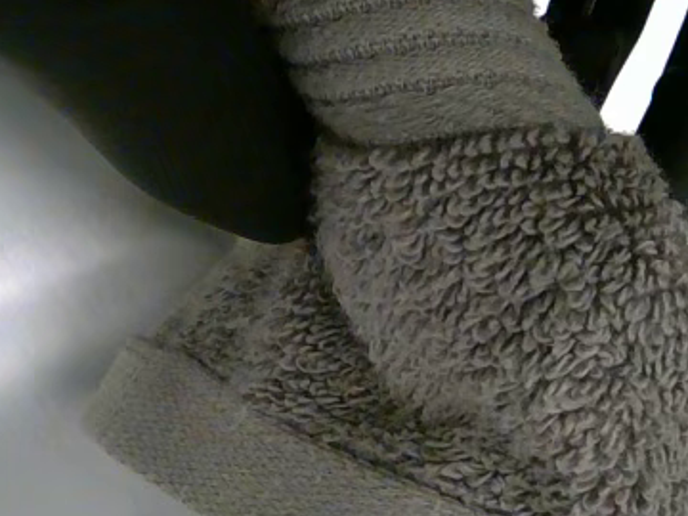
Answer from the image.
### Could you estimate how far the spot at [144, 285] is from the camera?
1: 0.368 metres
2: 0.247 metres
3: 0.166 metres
3

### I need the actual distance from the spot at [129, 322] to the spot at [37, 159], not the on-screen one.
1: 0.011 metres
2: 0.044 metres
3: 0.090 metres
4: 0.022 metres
2

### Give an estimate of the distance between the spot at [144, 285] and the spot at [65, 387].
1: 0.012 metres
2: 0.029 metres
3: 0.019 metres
2

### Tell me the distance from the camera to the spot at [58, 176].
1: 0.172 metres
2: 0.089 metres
1

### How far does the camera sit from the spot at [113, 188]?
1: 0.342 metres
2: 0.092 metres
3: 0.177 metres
3

